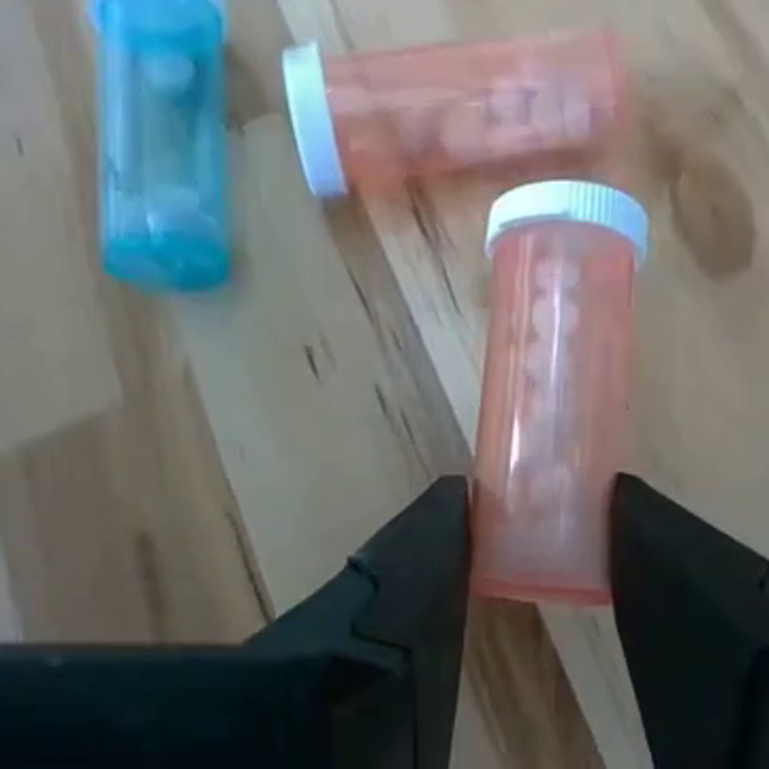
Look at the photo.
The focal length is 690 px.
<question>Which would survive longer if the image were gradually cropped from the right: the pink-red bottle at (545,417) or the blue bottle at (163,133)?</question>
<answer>the blue bottle</answer>
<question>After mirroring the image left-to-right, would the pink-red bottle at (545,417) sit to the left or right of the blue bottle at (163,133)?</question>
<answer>left</answer>
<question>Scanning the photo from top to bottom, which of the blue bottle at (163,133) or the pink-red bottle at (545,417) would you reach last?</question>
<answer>the pink-red bottle</answer>
